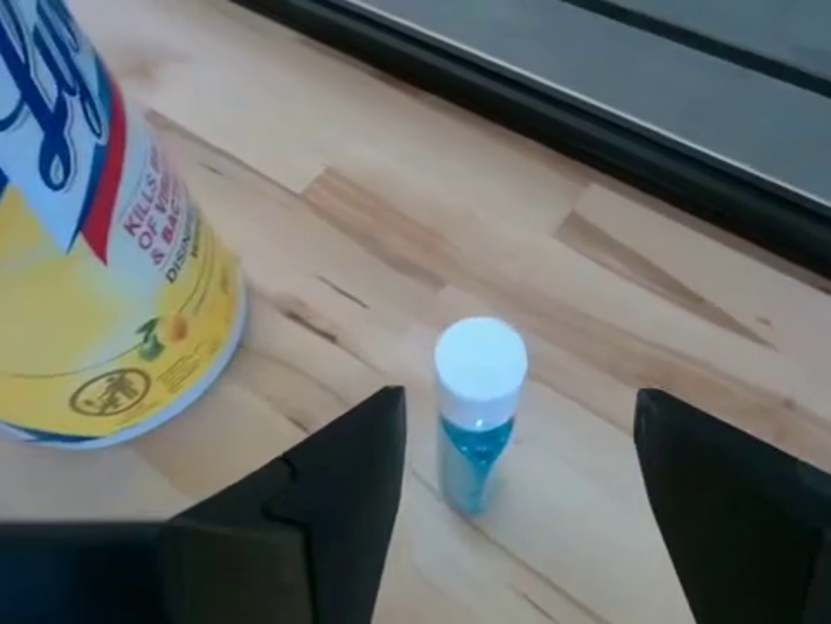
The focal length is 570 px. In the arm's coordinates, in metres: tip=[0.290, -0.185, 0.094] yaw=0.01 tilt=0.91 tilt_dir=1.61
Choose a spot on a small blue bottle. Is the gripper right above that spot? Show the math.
Small blue bottle: at (480, 408)
Where the gripper would land: (508, 522)
Error right in the picture ≈ -0.008 m
Error up in the picture ≈ 0.010 m
Picture right, in the arm's axes = (cos(yaw), sin(yaw)) = (cos(0.01), sin(0.01)) = (1.000, 0.010)
Picture up, in the arm's axes = (-sin(yaw), cos(yaw)) = (-0.010, 1.000)
Move = error right × picture right + error up × picture up = -0.008 × (1.000, 0.010) + 0.010 × (-0.010, 1.000) = (-0.008, 0.010) m
Target = tip + move = (0.290, -0.185) + (-0.008, 0.010) = (0.282, -0.175) m
Distance to move = √((-0.008)² + 0.010²) = 0.013 m
Lined up (within 0.02 m)? 0.013 < 0.02, so yes
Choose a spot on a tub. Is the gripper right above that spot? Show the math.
Tub: at (63, 260)
Where the gripper would land: (508, 522)
Error right in the picture ≈ -0.118 m
Error up in the picture ≈ 0.047 m
Picture right, in the arm's axes = (cos(yaw), sin(yaw)) = (cos(0.01), sin(0.01)) = (1.000, 0.010)
Picture up, in the arm's axes = (-sin(yaw), cos(yaw)) = (-0.010, 1.000)
Move = error right × picture right + error up × picture up = -0.118 × (1.000, 0.010) + 0.047 × (-0.010, 1.000) = (-0.118, 0.046) m
Target = tip + move = (0.290, -0.185) + (-0.118, 0.046) = (0.172, -0.139) m
Distance to move = √((-0.118)² + 0.046²) = 0.127 m
Lined up (within 0.02 m)? 0.127 ≥ 0.02, so no
